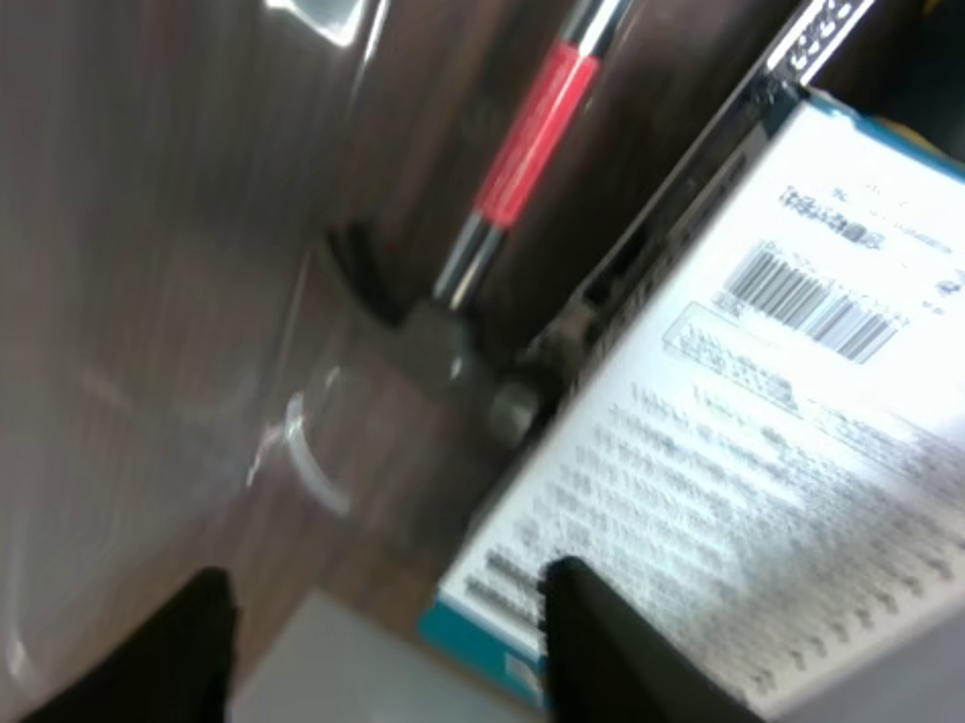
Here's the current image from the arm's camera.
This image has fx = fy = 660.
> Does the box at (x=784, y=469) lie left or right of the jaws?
right
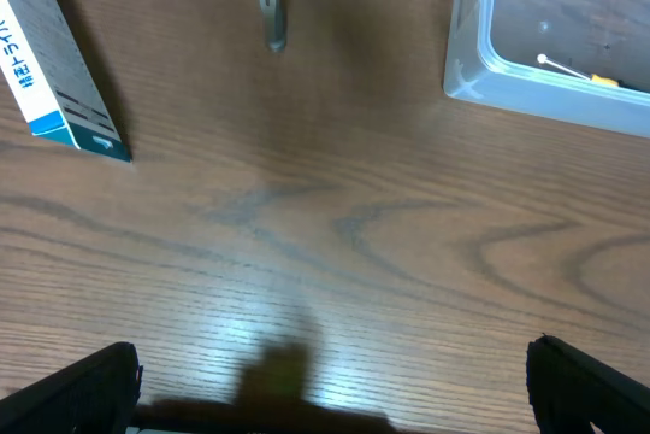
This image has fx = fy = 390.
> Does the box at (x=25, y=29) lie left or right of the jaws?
left
